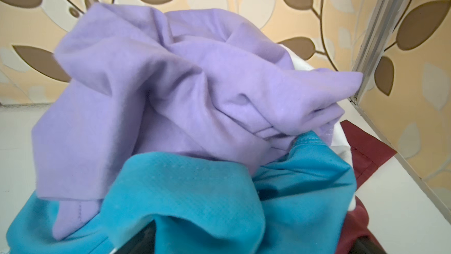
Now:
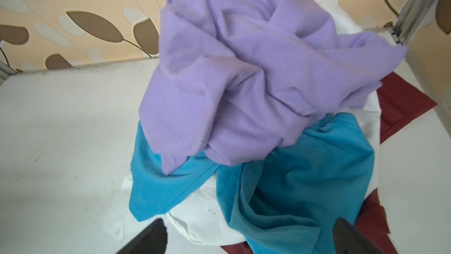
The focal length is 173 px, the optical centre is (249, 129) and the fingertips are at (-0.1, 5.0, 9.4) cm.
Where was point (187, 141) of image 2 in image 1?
[90, 172]
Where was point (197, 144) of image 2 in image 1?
[101, 174]
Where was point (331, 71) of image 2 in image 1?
[289, 81]
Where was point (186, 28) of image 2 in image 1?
[111, 18]
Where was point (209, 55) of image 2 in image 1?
[128, 38]
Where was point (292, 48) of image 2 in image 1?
[243, 56]
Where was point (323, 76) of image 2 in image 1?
[279, 85]
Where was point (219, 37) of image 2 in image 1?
[162, 42]
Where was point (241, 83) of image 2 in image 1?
[176, 85]
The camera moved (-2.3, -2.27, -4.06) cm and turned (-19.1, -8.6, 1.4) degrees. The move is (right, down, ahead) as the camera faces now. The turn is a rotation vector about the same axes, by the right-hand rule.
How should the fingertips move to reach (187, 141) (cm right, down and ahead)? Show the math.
Same point in image 1: (90, 172)
Lens distortion: small
Corrected for the turn = (90, 172) rotated by (19.1, 8.6, -1.4) degrees = (136, 115)
Parallax in x = 136 - 187 = -51 px
Pixels from centre = 136 - 249 = -113 px
Depth = (focal length * move right - pixels from centre * move ahead) / parallax = (173 * (-2.3) - (-113) * (-4.06)) / (-51) = (-397.9 - 458.78) / (-51) = -856.68 / (-51) = 16.8 cm
Right of the camera = (x - centre x) * depth / focal length = (187 - 249) * 16.8 / 173 = -6.0 cm
Down from the camera = (y - centre y) * depth / focal length = (141 - 129) * 16.8 / 173 = 1.2 cm
Offset = (right, down, depth) - fingertips = (-6.0, 1.2, 16.8) - (-0.1, 5.0, 9.4) = (-5.9, -3.8, 7.4) cm
Between the fingers? no
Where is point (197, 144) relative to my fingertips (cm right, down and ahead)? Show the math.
Same point in image 1: (101, 174)
Lens distortion: small
Corrected for the turn = (101, 174) rotated by (19.1, 8.6, -1.4) degrees = (145, 117)
Parallax in x = 145 - 197 = -52 px
Pixels from centre = 145 - 249 = -104 px
Depth = (focal length * move right - pixels from centre * move ahead) / parallax = (173 * (-2.3) - (-104) * (-4.06)) / (-52) = (-397.9 - 422.24) / (-52) = -820.14 / (-52) = 15.8 cm
Right of the camera = (x - centre x) * depth / focal length = (197 - 249) * 15.8 / 173 = -4.7 cm
Down from the camera = (y - centre y) * depth / focal length = (144 - 129) * 15.8 / 173 = 1.4 cm
Offset = (right, down, depth) - fingertips = (-4.7, 1.4, 15.8) - (-0.1, 5.0, 9.4) = (-4.6, -3.6, 6.4) cm
Between the fingers? no
